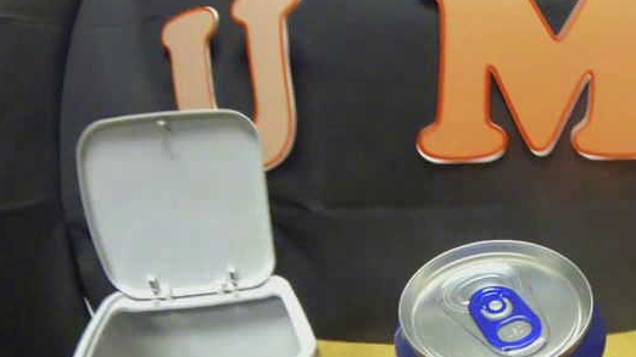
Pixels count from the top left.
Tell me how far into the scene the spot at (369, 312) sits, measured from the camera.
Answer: Around 0.628m.
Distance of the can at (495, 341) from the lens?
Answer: Around 0.085m.
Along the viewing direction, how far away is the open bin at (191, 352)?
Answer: Around 0.444m.
